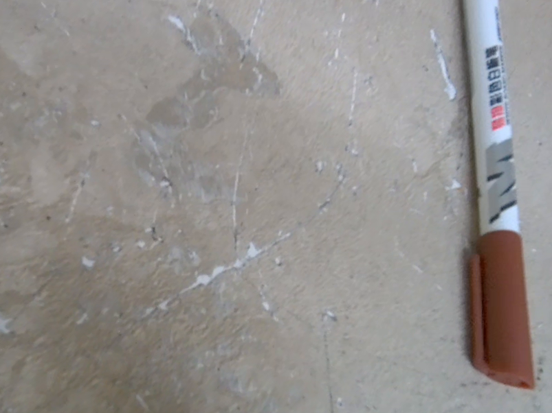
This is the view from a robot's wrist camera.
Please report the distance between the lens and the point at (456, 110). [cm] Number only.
17.6
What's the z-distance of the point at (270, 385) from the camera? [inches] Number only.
4.4
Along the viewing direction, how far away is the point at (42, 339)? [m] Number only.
0.092
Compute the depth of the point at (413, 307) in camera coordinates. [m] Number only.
0.139
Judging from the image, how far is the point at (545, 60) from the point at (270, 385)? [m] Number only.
0.168
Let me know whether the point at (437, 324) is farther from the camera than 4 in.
yes
